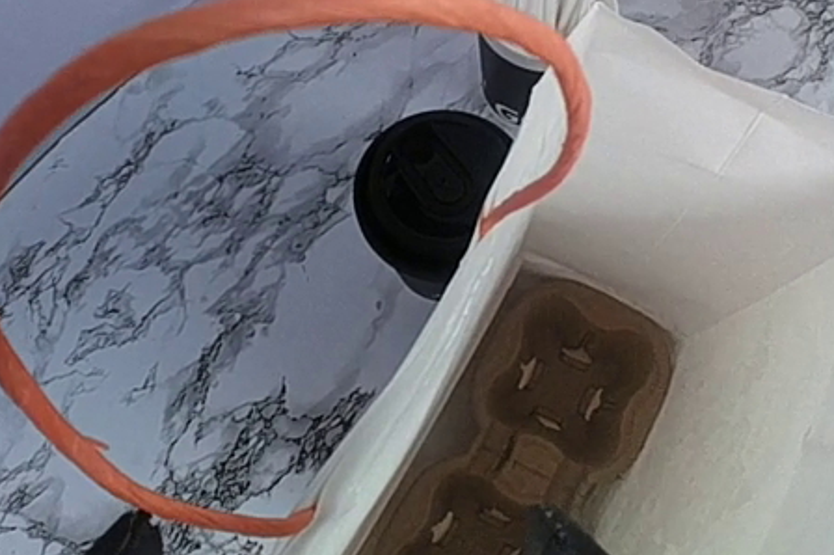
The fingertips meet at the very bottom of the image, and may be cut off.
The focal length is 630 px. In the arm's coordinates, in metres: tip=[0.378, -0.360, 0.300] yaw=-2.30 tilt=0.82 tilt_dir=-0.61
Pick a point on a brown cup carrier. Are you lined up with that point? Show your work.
Brown cup carrier: pixel (574, 367)
Where the gripper would land, going straight down: (404, 484)
Gap right in the picture ≈ 0.100 m
Gap up in the picture ≈ 0.060 m
Picture right, in the arm's axes = (cos(yaw), sin(yaw)) = (cos(-2.30), sin(-2.30)) = (-0.666, -0.746)
Picture up, in the arm's axes = (-sin(yaw), cos(yaw)) = (0.746, -0.666)
Move = gap right × picture right + gap up × picture up = 0.100 × (-0.666, -0.746) + 0.060 × (0.746, -0.666) = (-0.022, -0.115) m
New position = tip + move = (0.378, -0.360) + (-0.022, -0.115) = (0.356, -0.475) m
Length of the move = √((-0.022)² + (-0.115)²) = 0.117 m
Lined up (within 0.02 m)? 0.117 ≥ 0.02, so no
